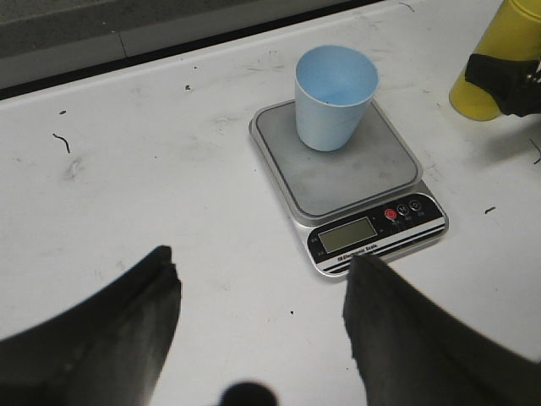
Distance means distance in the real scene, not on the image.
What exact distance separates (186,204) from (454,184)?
29.3 centimetres

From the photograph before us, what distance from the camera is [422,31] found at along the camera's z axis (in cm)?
59.6

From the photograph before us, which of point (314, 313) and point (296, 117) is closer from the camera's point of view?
point (314, 313)

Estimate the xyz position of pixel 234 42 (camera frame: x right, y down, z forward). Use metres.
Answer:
(-0.050, -0.192, 0.564)

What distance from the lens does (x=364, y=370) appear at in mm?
105

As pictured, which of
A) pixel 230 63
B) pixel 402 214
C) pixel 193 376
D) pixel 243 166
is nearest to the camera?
pixel 193 376

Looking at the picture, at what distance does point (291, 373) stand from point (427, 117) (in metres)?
0.337

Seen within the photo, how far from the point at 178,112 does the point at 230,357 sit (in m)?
0.283

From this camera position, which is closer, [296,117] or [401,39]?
[296,117]

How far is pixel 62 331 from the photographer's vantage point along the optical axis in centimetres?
7.3

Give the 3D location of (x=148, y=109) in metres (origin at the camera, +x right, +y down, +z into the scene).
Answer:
(-0.147, -0.089, 0.497)

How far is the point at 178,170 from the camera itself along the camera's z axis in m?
0.454

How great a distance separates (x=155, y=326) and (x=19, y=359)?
3.7 cm

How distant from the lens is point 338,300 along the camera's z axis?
0.386 meters

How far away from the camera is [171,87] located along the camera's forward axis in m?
0.517

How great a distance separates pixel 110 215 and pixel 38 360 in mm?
379

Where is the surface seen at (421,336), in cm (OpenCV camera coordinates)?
(2.8, 2.9, 7.9)

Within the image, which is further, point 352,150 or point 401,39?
point 401,39

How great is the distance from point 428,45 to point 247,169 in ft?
1.070

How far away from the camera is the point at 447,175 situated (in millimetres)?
467

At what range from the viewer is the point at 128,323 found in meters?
0.083

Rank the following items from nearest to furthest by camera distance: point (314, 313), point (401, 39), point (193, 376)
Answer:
point (193, 376), point (314, 313), point (401, 39)

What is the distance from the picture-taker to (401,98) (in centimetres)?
52.6
